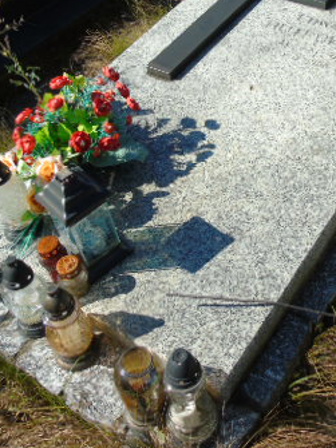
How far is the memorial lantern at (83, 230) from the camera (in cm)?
141.9
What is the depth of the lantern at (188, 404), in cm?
118.4
